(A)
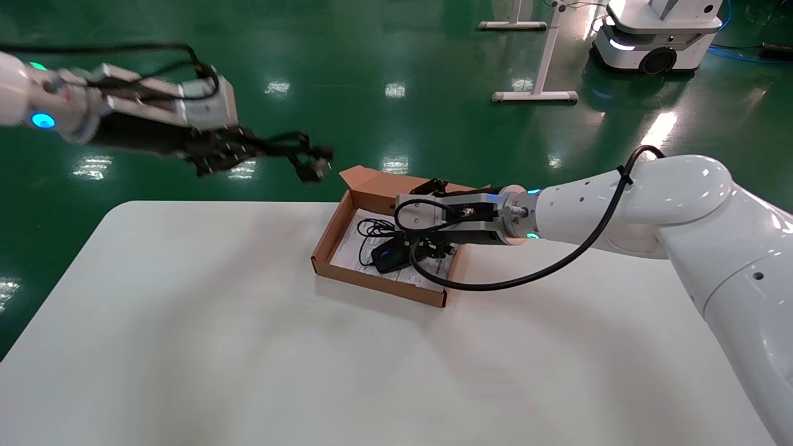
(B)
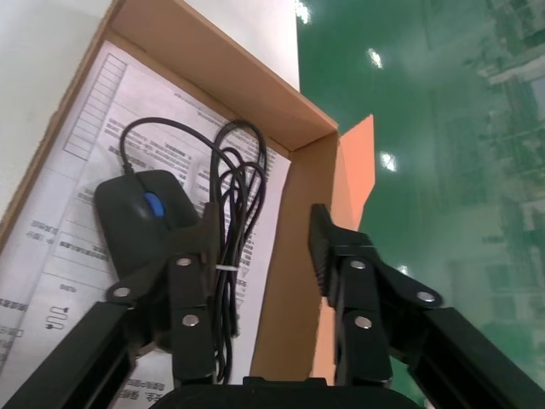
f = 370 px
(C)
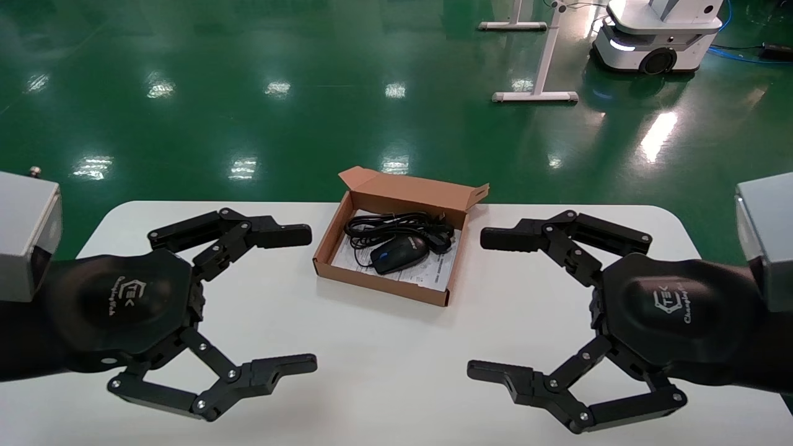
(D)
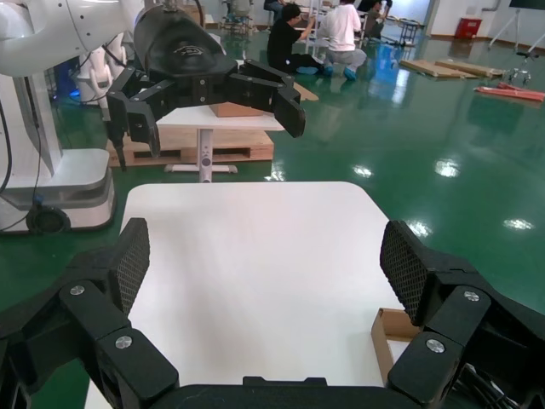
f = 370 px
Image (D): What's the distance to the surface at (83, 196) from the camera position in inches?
Approximately 72.5in.
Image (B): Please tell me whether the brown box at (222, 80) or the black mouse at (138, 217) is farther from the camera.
Looks like the brown box.
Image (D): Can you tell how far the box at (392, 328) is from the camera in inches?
21.8in from the camera.
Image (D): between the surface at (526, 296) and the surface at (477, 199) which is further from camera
The surface at (477, 199), I'd say.
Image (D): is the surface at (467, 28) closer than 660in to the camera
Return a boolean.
true
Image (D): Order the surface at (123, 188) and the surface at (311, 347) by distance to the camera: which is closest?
Going with the surface at (311, 347).
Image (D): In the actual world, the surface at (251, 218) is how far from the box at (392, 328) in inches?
Estimated: 14.2in.
